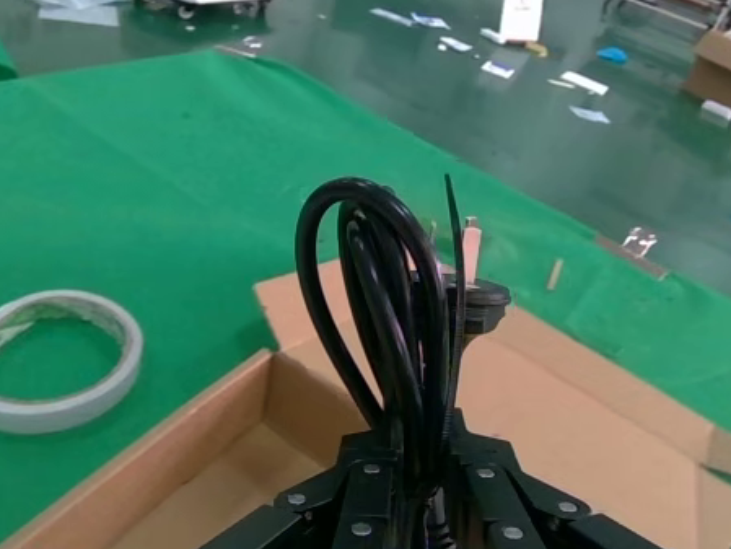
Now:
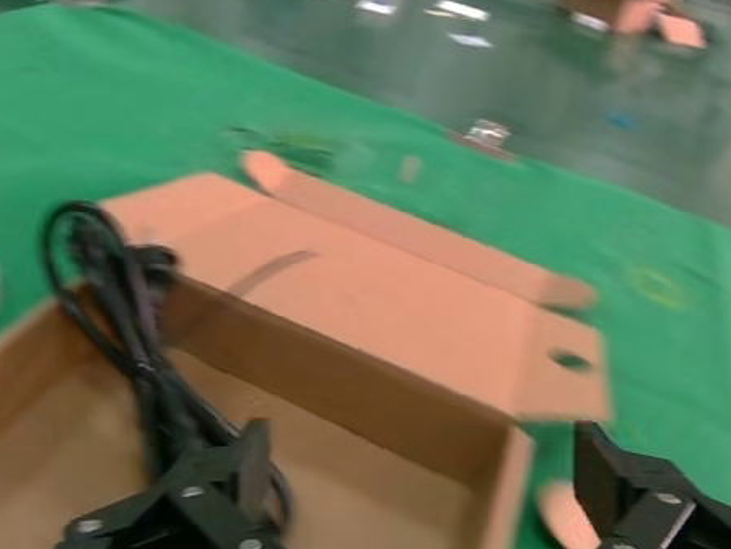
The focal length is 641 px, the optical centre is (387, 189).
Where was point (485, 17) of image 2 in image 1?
[606, 91]
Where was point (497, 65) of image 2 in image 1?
[613, 143]
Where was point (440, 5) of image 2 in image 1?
[562, 75]
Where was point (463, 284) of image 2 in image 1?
[617, 425]
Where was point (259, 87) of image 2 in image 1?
[403, 161]
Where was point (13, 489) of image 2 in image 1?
out of view
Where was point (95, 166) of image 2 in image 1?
[242, 231]
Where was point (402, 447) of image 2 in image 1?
out of view
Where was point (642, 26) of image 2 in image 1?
out of view
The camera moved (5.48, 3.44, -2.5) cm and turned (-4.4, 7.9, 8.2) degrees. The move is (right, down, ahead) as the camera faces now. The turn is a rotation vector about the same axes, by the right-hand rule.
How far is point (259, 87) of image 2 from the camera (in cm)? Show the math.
Match in image 1: (403, 161)
Lens distortion: small
Corrected for the turn = (403, 161) rotated by (4.4, -7.9, -8.2) degrees = (307, 116)
Parallax in x = 307 − 259 = 48 px
Pixels from centre = 307 − 387 = -80 px
Depth = (focal length × move right − pixels from centre × move ahead) ÷ parallax = (641 × 5.48 − (-80) × (-2.5)) ÷ 48 = (3512.68 − 200) ÷ 48 = 3312.68 ÷ 48 = 69.0 cm
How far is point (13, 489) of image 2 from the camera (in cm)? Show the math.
Match in image 1: out of view, so can't triangulate
Depth by eye ≈ 28.6 cm
